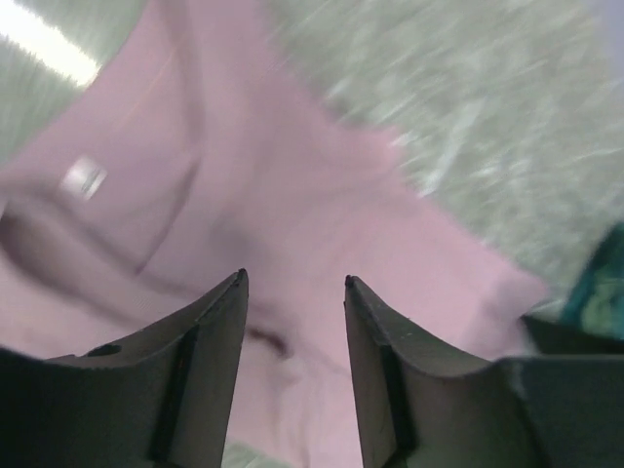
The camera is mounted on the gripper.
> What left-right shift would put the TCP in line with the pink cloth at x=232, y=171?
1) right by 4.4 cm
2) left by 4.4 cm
2
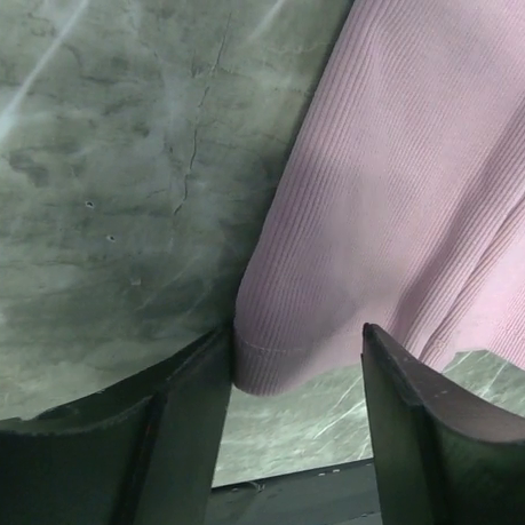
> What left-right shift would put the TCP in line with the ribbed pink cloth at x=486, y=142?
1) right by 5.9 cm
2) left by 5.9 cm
1
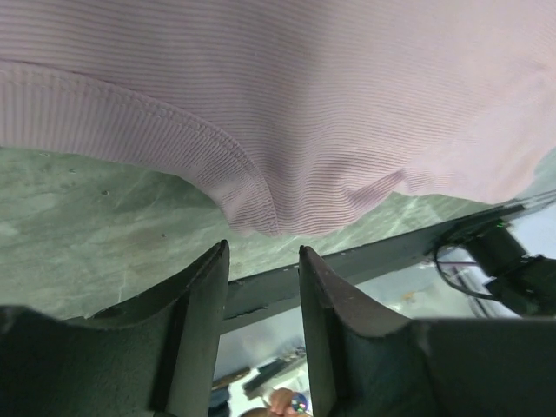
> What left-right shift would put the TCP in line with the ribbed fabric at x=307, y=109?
Right by 1.8 cm
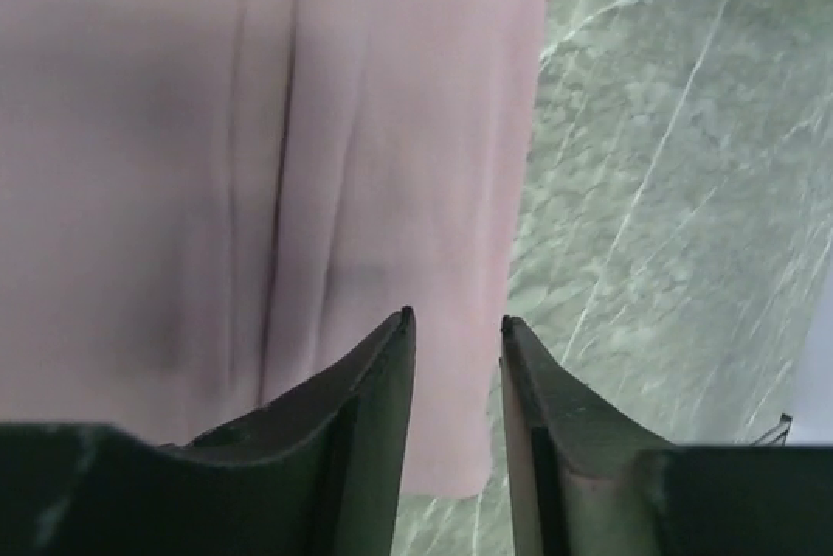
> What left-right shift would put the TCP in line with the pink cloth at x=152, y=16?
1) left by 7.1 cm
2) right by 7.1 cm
1
